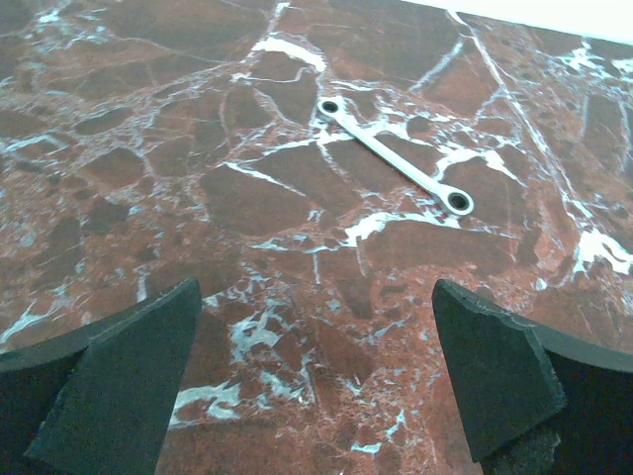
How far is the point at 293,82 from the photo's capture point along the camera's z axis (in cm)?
32.1

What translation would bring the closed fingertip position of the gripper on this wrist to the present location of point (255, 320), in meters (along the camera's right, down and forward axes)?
(-0.028, 0.027, 0.063)

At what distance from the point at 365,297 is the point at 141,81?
0.234 m

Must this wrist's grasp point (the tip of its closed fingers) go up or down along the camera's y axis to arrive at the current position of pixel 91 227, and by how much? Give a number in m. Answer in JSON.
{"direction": "up", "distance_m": 0.025}

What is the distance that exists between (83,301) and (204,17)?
277mm

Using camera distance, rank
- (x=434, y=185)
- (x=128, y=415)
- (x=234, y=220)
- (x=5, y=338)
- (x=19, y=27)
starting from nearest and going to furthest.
(x=128, y=415) < (x=5, y=338) < (x=234, y=220) < (x=434, y=185) < (x=19, y=27)

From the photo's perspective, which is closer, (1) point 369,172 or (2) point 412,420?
(2) point 412,420

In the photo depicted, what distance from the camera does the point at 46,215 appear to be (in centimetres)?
22.5

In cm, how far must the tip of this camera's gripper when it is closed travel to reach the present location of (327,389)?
7.9

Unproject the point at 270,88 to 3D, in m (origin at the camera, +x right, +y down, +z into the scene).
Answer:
(-0.038, -0.121, 0.312)

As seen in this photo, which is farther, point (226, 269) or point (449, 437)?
point (226, 269)

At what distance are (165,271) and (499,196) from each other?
240 millimetres

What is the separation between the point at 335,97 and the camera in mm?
319

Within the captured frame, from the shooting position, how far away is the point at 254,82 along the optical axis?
31.4cm

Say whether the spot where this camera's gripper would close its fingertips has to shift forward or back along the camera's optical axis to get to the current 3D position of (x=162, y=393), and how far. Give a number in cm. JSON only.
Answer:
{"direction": "back", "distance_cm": 3.3}

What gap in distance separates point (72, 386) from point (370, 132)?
27.1 centimetres

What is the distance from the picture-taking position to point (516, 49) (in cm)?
40.4

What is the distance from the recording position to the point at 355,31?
1.230ft

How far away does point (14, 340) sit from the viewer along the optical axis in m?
0.188

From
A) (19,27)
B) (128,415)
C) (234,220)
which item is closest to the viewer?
(128,415)

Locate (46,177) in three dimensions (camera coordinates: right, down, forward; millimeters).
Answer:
(-169, -38, 239)

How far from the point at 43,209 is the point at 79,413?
0.196 metres

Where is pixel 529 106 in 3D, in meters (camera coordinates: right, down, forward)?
(0.196, -0.123, 0.356)

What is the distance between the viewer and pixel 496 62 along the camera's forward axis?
0.386 meters

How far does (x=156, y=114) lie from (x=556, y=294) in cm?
30.3

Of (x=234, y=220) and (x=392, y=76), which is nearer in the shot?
(x=234, y=220)

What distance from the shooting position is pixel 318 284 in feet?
0.755
